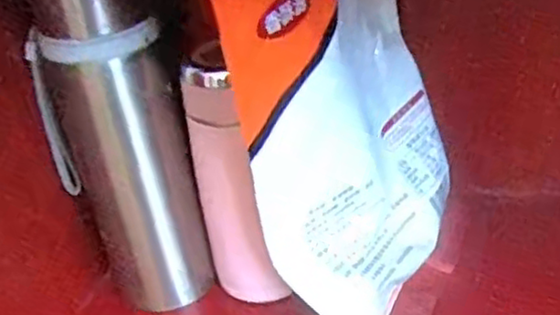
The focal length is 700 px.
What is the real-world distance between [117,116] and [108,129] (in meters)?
0.012

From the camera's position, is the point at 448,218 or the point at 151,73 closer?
the point at 151,73

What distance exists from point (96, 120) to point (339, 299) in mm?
176

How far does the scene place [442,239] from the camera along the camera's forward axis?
0.476 m

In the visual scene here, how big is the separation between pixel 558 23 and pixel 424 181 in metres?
0.145

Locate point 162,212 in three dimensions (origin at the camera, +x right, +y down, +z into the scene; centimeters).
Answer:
(-7.4, 3.5, 45.7)

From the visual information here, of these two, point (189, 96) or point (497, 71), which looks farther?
point (497, 71)

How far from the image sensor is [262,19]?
0.322 meters

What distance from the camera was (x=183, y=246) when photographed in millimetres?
469

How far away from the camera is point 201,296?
483 mm

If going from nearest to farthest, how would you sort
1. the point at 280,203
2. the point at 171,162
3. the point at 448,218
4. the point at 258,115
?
the point at 258,115
the point at 280,203
the point at 171,162
the point at 448,218

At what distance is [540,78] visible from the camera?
1.582ft

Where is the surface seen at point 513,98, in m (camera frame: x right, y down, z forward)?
(0.168, -0.043, 0.488)

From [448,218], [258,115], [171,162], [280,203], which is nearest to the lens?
[258,115]

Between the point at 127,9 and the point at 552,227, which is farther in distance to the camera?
the point at 552,227

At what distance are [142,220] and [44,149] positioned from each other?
72 millimetres

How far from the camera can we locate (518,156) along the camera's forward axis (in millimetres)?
493

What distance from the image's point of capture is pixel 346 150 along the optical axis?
15.93 inches

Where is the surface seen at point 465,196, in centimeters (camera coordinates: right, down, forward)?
(13.5, 2.8, 49.6)

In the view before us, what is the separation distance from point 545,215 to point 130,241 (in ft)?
0.937

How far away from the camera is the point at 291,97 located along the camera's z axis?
356mm

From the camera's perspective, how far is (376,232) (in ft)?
1.469

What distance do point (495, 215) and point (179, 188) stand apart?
0.722ft
